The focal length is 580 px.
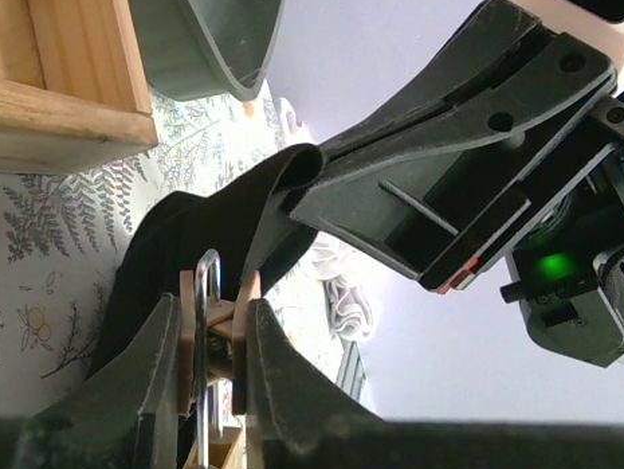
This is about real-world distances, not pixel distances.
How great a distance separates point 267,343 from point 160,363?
21mm

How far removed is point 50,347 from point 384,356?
674mm

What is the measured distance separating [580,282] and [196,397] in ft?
0.805

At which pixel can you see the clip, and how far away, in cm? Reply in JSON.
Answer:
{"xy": [216, 311], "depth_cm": 13.8}

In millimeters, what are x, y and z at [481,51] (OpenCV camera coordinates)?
(60, -66, 220)

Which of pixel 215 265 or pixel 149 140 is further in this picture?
pixel 149 140

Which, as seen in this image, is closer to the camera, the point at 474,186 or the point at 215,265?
the point at 215,265

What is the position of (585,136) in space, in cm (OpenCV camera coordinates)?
(9.8, -3.6, 22.6)

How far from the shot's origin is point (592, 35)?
231mm

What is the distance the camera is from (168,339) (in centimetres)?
10.8

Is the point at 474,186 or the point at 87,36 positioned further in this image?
the point at 87,36

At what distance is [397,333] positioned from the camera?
0.852 meters

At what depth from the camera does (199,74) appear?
14.29 inches

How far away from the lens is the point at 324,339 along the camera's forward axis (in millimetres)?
702

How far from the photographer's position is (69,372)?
0.247 meters

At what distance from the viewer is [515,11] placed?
223mm

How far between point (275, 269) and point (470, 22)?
4.72 inches

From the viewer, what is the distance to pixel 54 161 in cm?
23.6
